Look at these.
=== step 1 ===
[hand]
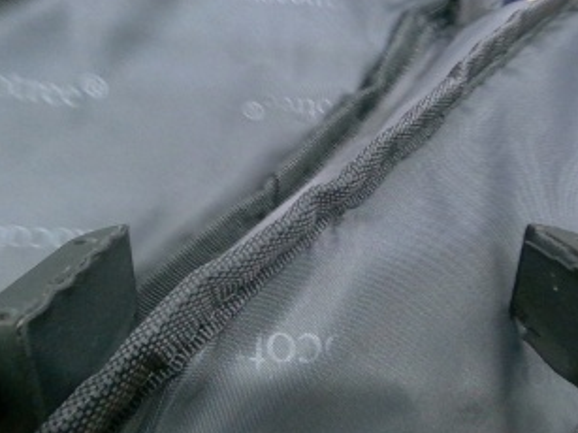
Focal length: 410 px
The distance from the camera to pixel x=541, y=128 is 11.6 cm.
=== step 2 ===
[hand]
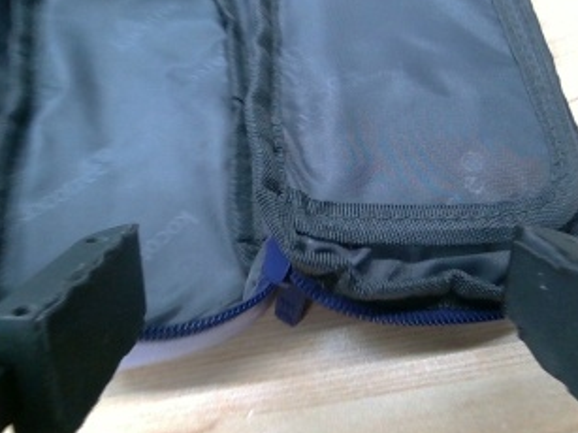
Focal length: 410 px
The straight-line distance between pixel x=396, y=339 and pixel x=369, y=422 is 2.6 cm.
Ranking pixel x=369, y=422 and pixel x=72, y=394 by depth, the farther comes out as pixel x=369, y=422.
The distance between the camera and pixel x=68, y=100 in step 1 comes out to 12.9 cm.
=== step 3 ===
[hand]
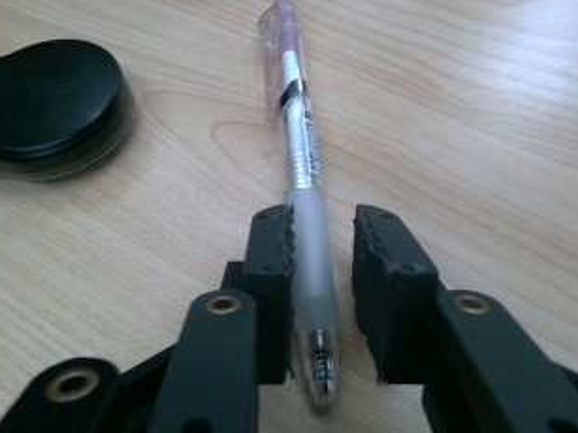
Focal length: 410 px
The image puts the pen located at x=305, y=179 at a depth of 10.1 cm.
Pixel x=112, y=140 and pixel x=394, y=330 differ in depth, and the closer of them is pixel x=394, y=330.
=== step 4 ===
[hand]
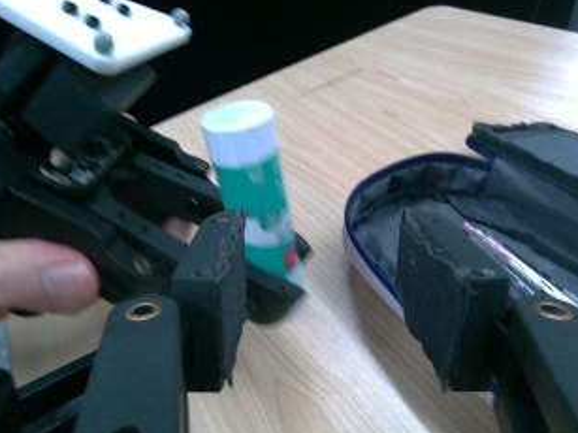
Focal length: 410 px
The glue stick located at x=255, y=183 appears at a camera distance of 15.4 cm.
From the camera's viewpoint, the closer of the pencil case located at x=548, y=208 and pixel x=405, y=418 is pixel x=405, y=418.
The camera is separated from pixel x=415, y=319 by 9.3 cm.
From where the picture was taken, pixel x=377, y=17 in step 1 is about 15.7 cm away.
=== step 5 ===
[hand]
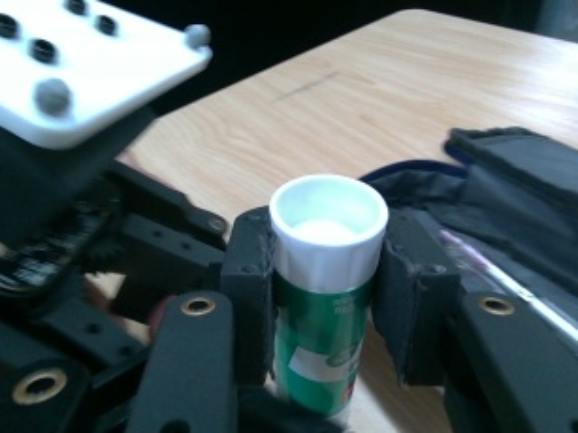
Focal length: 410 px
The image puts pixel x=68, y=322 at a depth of 8.1 cm.
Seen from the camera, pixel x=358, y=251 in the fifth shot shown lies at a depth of 9.9 cm.
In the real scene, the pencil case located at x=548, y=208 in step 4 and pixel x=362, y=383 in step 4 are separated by 14.3 cm, point to point.
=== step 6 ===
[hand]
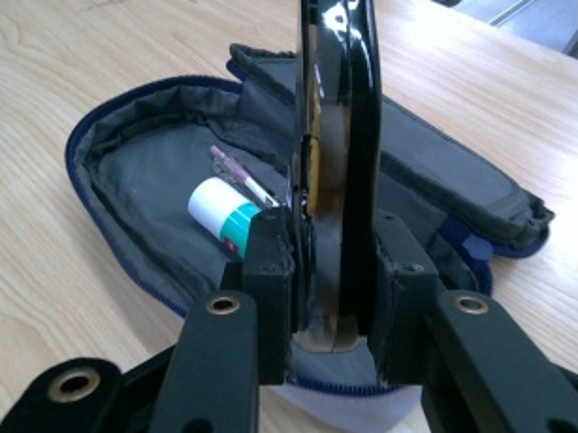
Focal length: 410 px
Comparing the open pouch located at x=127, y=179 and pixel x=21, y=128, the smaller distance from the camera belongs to the open pouch located at x=127, y=179.
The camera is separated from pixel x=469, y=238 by 18.8 cm.
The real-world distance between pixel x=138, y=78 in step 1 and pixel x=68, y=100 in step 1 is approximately 2.3 cm.
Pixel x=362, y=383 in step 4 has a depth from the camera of 20.4 cm.
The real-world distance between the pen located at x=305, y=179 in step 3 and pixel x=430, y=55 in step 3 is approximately 8.9 cm.
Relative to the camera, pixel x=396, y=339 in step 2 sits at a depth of 12.9 cm.
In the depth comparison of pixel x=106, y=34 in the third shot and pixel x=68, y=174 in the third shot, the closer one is pixel x=68, y=174 in the third shot.
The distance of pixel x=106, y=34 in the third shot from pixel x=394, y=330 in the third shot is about 15.8 cm.
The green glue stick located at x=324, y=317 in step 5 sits 10.8 cm from the camera.
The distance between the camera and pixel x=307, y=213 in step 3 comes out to 9.8 cm.
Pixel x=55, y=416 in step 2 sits 6.2 cm from the camera.
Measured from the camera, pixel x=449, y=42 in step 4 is 47.5 cm away.
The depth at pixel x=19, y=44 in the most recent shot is 34.3 cm.
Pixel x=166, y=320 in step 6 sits 19.7 cm from the camera.
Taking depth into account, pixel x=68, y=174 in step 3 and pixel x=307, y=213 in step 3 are 7.5 cm apart.
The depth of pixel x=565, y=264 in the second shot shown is 7.3 cm.
